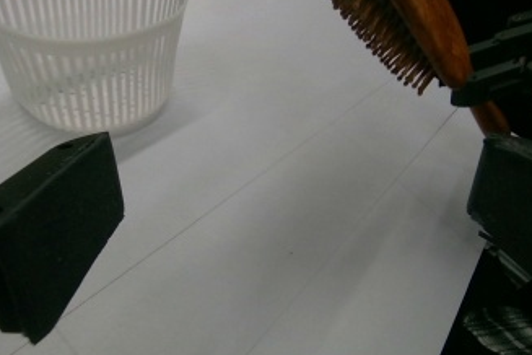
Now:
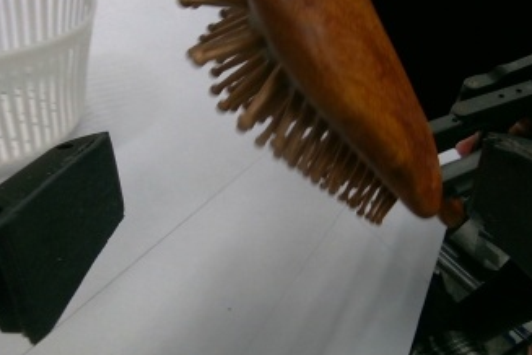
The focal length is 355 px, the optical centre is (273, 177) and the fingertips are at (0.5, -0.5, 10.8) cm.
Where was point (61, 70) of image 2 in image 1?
[154, 55]
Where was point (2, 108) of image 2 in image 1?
[102, 88]
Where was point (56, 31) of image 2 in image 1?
[151, 21]
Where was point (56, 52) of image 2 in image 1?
[149, 39]
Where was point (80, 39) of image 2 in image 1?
[171, 29]
